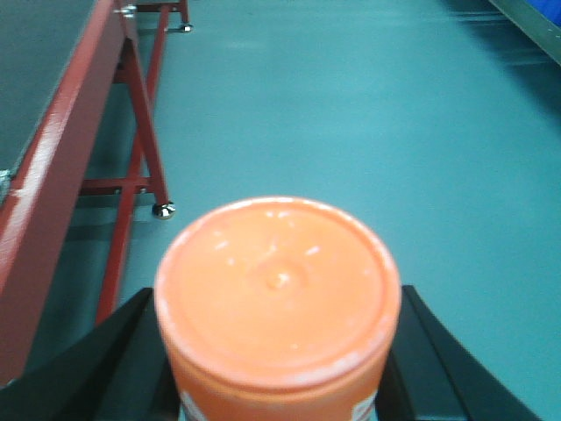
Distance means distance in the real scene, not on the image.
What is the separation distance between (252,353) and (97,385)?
3.2cm

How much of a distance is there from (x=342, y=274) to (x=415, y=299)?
33 millimetres

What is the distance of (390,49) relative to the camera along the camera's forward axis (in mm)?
2290

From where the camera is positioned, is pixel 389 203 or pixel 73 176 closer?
pixel 73 176

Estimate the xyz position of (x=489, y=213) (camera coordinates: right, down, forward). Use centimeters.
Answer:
(75.2, 7.8, 150.6)

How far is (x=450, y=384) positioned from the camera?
0.086 metres

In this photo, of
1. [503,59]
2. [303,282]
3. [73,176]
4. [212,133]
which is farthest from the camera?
[503,59]

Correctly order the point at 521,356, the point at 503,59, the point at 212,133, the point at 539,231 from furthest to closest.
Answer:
the point at 503,59 → the point at 212,133 → the point at 539,231 → the point at 521,356

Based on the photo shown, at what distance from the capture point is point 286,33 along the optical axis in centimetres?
239.0

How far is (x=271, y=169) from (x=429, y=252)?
624 millimetres

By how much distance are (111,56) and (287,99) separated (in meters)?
1.161

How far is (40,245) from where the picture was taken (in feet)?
1.729

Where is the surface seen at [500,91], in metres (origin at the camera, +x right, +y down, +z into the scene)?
(1.060, -0.458, 2.019)

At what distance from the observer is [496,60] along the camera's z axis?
2.217 metres

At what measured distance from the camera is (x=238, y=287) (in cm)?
9.6

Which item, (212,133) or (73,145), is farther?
(212,133)

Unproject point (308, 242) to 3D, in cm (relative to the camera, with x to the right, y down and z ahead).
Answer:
(0.9, 1.2, 10.5)

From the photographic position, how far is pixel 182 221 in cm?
145.4

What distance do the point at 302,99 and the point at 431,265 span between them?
0.946 m

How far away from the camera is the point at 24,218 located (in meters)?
0.490

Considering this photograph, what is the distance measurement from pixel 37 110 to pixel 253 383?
642mm

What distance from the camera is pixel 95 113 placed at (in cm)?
78.0
